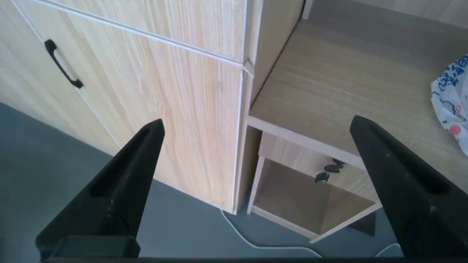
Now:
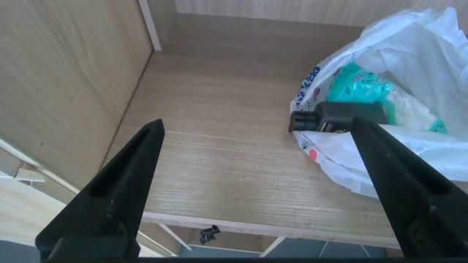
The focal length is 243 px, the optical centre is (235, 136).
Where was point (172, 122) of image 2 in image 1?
[316, 75]
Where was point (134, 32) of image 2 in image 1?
out of view
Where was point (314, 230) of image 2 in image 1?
hidden
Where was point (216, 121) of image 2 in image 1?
[354, 84]
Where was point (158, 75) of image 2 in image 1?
[304, 38]
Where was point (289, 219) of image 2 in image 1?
hidden
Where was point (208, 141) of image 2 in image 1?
[348, 97]
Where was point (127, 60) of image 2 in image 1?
[293, 16]
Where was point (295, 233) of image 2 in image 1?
hidden
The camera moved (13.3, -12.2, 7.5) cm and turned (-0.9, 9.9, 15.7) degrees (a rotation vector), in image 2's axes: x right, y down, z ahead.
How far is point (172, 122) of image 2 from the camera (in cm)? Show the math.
Same point in image 1: (316, 75)
Lens distortion: small
With the camera's turn undone = (316, 75) rotated by (0.9, -9.9, -15.7) degrees = (253, 60)
Parallax in x = 253 − 172 = 81 px
Pixels from centre = 253 − 235 = 18 px
Depth = (focal length × move right − pixels from centre × move ahead) / parallax = (243 × 13.3 − 18 × 7.5) / 81 = (3231.9 − 135) / 81 = 3096.9 / 81 = 38.2 cm
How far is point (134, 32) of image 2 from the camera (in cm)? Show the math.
Same point in image 1: out of view, so can't triangulate
Estimated depth ≈ 38.2 cm
